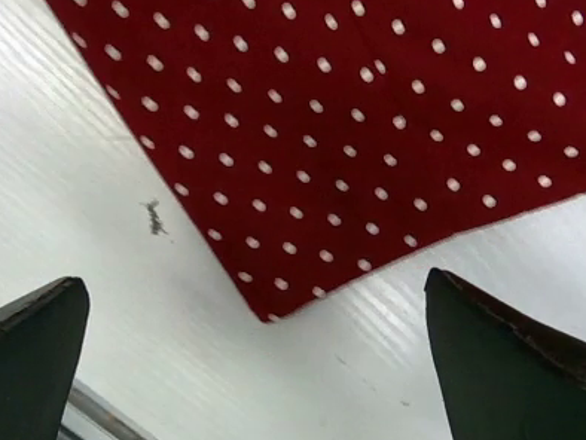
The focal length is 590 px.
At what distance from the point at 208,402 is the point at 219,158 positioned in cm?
9.6

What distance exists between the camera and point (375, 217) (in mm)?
200

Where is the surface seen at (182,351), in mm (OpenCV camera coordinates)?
(-41, 49, 219)

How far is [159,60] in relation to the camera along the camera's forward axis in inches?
7.24

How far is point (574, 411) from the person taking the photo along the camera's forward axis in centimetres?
7.7

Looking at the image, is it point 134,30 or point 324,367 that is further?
point 324,367

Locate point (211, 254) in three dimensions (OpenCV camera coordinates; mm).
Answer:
(-29, 12, 206)

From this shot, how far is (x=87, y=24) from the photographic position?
0.181 meters

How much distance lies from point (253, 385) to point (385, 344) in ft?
0.171

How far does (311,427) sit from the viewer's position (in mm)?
228

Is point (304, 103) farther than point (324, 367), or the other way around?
point (324, 367)

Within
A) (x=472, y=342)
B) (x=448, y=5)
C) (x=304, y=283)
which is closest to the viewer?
(x=472, y=342)

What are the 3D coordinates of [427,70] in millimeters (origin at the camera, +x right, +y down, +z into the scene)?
(42, -47, 184)

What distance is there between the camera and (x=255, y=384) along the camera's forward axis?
0.730ft

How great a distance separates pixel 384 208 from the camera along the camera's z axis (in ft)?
0.654

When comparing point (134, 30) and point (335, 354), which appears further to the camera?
point (335, 354)

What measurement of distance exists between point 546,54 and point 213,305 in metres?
0.138

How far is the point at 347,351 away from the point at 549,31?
127 mm

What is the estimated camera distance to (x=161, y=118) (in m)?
0.191

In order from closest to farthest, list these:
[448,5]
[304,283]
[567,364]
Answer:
[567,364] < [448,5] < [304,283]

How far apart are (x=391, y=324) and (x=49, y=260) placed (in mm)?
125

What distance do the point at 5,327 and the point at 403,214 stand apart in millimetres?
133

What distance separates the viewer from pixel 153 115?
0.191 metres
